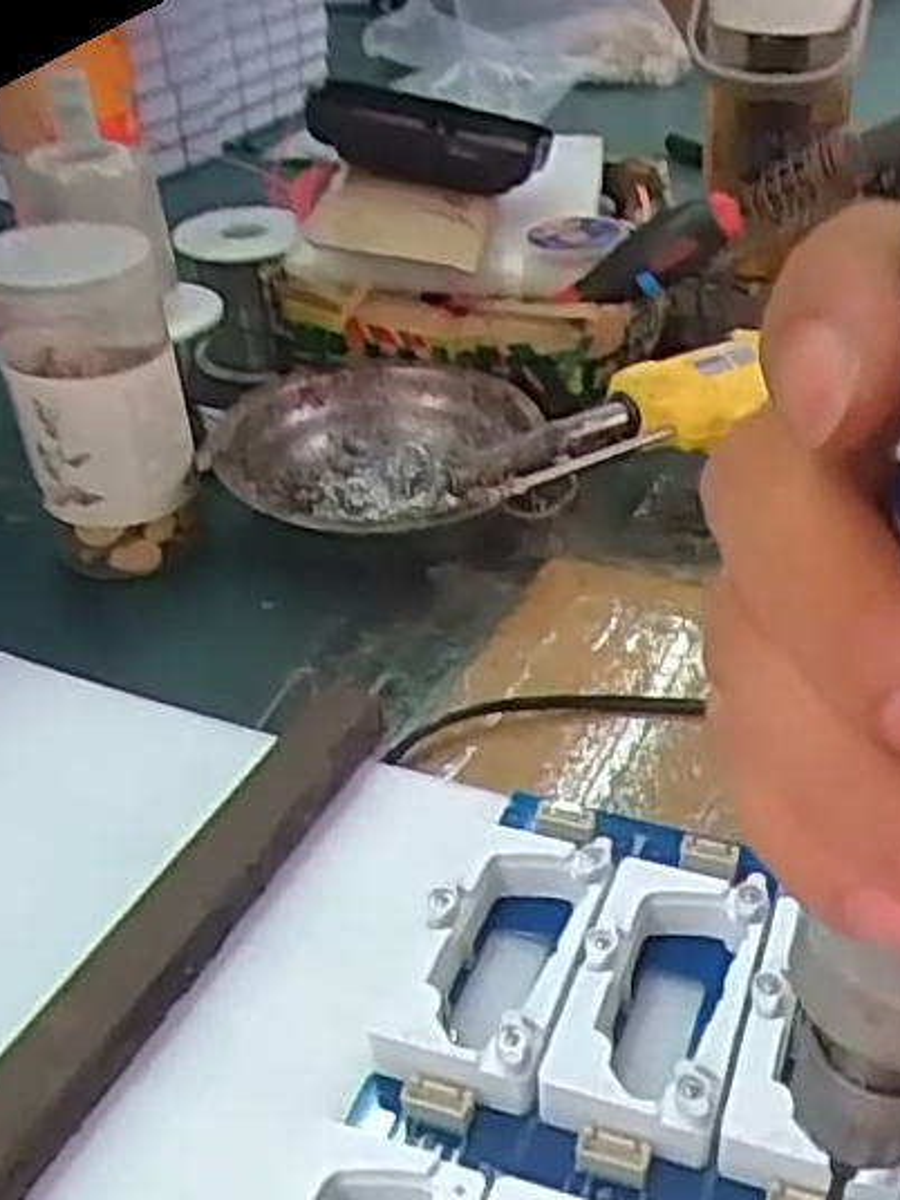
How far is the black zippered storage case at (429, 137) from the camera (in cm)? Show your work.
Opposite edges: (304, 113), (541, 168)
True size ≈ 11.4 cm
Size in pixels = √((541 - 304)² + (168 - 113)²) = 243 px
Focal length ≈ 1250 px
Depth = focal length · true size / size in pixels = 1250 · 11.4 / 243 = 58.6 cm
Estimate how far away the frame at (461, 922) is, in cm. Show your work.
Opposite edges: (597, 840), (503, 1112)
True size ≈ 7.0 cm
Size in pixels = √((597 - 503)² + (1112 - 840)²) = 288 px
Depth = focal length · true size / size in pixels = 1250 · 7.0 / 288 = 30.4 cm
